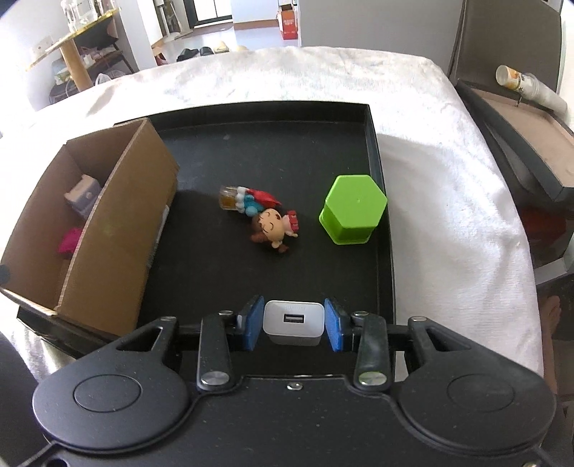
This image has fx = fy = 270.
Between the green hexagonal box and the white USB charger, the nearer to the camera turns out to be the white USB charger.
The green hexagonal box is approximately 4.8 centimetres in width.
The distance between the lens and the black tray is 32.4 centimetres.
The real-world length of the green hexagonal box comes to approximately 6.9 centimetres.
